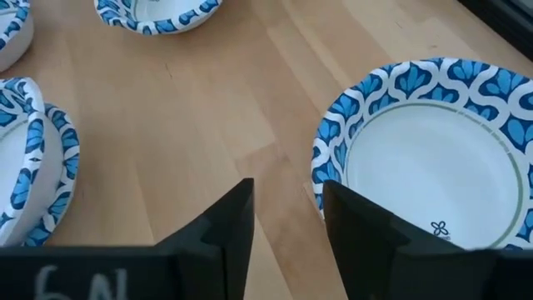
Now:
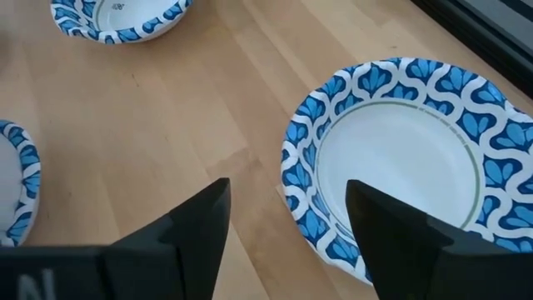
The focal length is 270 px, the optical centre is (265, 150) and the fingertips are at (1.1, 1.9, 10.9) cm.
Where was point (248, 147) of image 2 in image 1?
[277, 143]
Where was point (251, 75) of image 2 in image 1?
[282, 70]
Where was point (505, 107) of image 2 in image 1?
out of view
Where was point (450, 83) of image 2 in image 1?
[496, 87]
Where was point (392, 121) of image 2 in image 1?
[429, 124]
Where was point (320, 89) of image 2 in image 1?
[355, 87]
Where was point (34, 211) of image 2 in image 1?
[72, 191]
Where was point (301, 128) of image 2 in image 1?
[333, 126]
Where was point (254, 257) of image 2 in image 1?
[278, 251]
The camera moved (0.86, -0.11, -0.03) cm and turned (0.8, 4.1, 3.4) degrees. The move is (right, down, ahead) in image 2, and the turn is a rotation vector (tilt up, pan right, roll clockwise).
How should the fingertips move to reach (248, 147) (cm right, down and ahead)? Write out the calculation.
Same point in image 1: (277, 143)
Lens distortion: small
With the camera's turn undone = (277, 143) rotated by (-0.8, -4.1, -3.4) degrees = (257, 147)
Shift in x = 257 - 248 = 9 px, too small to triangulate
Depth ≈ 25.6 cm
Right of the camera = (x - centre x) * depth / focal length = (248 - 265) * 25.6 / 270 = -1.6 cm
Down from the camera = (y - centre y) * depth / focal length = (147 - 150) * 25.6 / 270 = -0.3 cm
Offset = (right, down, depth) - fingertips = (-1.6, -0.3, 25.6) - (1.1, 1.9, 10.9) = (-2.7, -2.2, 14.7) cm
Between the fingers? no
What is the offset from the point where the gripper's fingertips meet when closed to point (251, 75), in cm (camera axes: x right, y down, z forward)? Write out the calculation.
Same point in image 1: (282, 70)
Lens distortion: small
With the camera's turn undone = (282, 70) rotated by (-0.8, -4.1, -3.4) degrees = (258, 74)
Shift in x = 258 - 251 = 7 px, too small to triangulate
Depth ≈ 28.9 cm
Right of the camera = (x - centre x) * depth / focal length = (251 - 265) * 28.9 / 270 = -1.5 cm
Down from the camera = (y - centre y) * depth / focal length = (75 - 150) * 28.9 / 270 = -8.0 cm
Offset = (right, down, depth) - fingertips = (-1.5, -8.0, 28.9) - (1.1, 1.9, 10.9) = (-2.6, -9.9, 18.0) cm
Between the fingers? no
